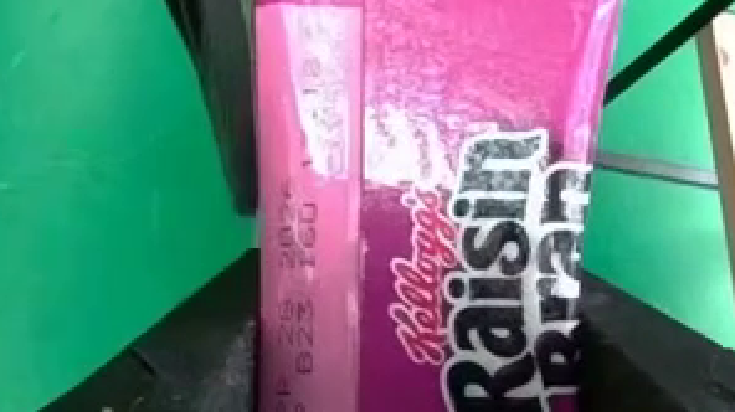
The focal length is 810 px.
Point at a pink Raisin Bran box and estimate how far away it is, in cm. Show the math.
Position in the image: (430, 70)
Edges: (261, 276), (577, 276)
Size in pixels = 577 − 261 = 316 px
Real size ≈ 3.3 cm
Distance from the camera = focal length × real size ÷ size in pixels = 810 × 3.3 ÷ 316 = 8.5 cm
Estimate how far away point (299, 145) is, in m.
0.084
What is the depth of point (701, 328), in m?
0.460
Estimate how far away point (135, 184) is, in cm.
39.4
